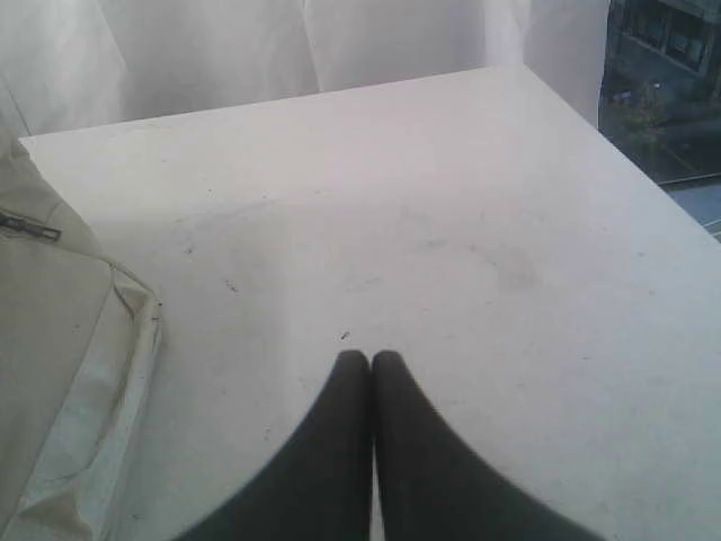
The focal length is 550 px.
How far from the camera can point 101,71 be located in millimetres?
763

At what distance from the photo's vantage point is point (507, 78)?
0.704 metres

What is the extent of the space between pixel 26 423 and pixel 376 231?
271 millimetres

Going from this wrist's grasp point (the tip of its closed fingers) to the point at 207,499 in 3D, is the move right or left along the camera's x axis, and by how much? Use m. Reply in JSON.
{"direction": "left", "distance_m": 0.077}

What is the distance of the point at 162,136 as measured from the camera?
2.211ft

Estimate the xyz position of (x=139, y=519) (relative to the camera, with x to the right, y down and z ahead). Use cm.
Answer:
(-10.9, 13.4, 27.7)

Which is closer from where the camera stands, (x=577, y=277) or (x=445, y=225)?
(x=577, y=277)

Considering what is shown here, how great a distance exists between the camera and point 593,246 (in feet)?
1.344

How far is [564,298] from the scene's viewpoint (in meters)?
0.369

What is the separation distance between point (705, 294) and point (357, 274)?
230mm

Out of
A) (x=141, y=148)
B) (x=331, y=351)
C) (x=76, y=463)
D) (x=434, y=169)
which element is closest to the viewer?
(x=76, y=463)

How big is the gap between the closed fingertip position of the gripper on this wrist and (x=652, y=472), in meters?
0.215

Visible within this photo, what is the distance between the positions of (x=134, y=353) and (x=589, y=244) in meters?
0.326

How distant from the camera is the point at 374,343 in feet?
1.163

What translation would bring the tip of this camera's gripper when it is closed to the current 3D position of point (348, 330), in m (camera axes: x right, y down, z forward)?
(-0.009, 0.022, 0.246)

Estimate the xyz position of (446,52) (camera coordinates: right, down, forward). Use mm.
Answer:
(124, -277, 794)

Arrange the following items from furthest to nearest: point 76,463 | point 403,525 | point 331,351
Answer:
point 331,351
point 76,463
point 403,525

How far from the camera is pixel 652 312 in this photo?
1.150ft

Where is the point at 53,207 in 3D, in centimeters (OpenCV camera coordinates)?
(-20.7, -2.7, 38.0)

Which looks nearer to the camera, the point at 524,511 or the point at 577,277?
the point at 524,511

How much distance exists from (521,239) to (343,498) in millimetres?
383

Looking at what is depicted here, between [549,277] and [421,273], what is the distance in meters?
0.088

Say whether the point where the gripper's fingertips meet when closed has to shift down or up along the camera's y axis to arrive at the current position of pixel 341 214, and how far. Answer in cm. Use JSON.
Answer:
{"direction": "up", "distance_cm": 6.2}

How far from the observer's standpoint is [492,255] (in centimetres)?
41.4

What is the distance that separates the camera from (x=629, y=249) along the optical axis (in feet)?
1.322

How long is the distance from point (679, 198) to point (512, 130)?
4.931 ft

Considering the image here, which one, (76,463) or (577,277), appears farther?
(577,277)
